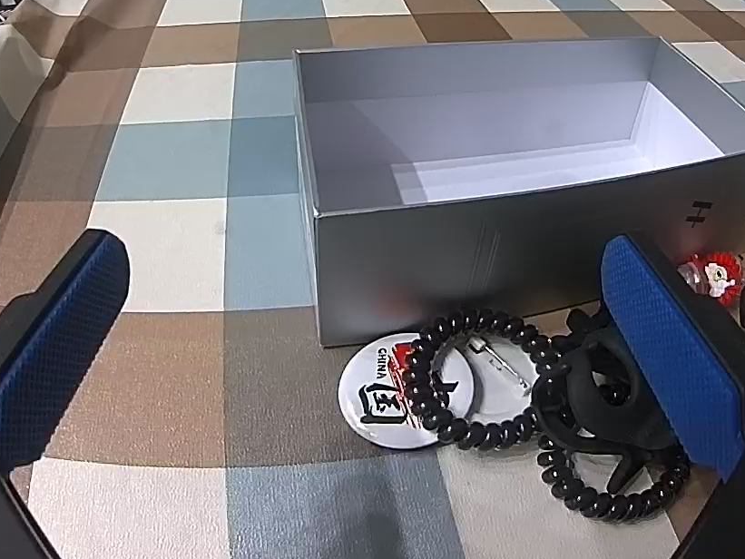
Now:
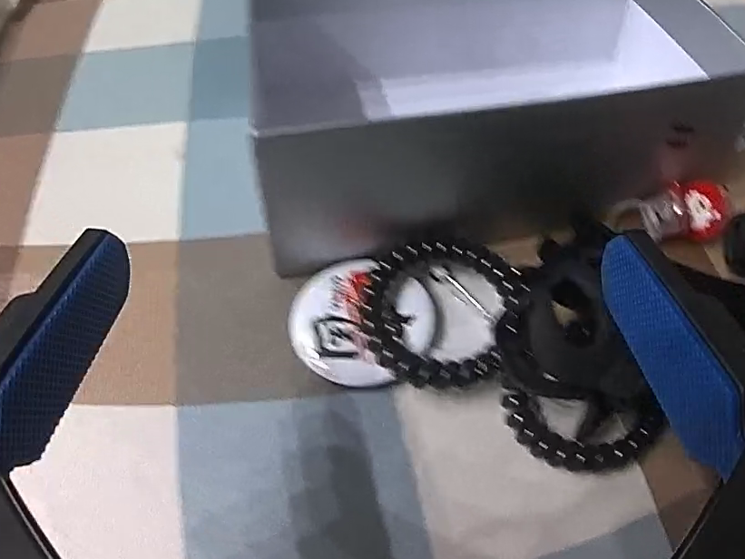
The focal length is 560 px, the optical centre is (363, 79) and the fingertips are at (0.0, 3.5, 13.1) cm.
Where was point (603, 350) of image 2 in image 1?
[636, 407]
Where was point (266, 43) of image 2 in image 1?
[313, 126]
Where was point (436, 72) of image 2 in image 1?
[467, 155]
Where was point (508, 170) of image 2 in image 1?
[540, 248]
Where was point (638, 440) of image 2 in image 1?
[666, 490]
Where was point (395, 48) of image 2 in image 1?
[429, 132]
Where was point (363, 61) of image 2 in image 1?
[399, 144]
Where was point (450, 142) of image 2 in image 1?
[486, 224]
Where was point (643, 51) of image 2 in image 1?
[661, 131]
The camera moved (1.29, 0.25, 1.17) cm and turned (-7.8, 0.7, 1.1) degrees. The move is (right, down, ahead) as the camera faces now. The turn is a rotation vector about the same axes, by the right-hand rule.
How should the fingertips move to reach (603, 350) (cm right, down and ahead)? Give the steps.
In image 1: (636, 407)
Lens distortion: too large to triangulate
Estimated depth ≈ 13.0 cm
Right of the camera ≈ 6.5 cm
Down from the camera ≈ 7.4 cm
From the fingertips = (right, down, depth) − fingertips = (6.5, 7.4, 13.0) − (0.0, 3.5, 13.1) = (6.5, 3.9, -0.1) cm
Between the fingers? no
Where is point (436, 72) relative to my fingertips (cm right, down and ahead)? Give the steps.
In image 1: (467, 155)
Lens distortion: too large to triangulate
Estimated depth ≈ 25.5 cm
Right of the camera = (x − centre x) × depth / focal length = (436 − 363) × 25.5 / 560 = 3.3 cm
Down from the camera = (y − centre y) × depth / focal length = (72 − 79) × 25.5 / 560 = -0.3 cm
From the fingertips = (right, down, depth) − fingertips = (3.3, -0.3, 25.5) − (0.0, 3.5, 13.1) = (3.3, -3.8, 12.4) cm
Between the fingers? no
